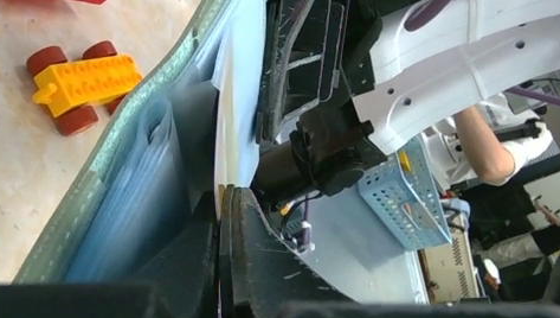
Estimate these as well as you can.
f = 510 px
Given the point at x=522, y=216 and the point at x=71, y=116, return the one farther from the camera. point at x=522, y=216
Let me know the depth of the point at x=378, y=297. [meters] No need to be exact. 0.79
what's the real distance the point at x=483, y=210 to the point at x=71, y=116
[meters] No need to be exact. 4.34
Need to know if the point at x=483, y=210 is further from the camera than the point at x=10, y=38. yep
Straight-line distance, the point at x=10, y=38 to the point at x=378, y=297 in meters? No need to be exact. 0.63
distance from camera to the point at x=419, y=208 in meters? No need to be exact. 0.92
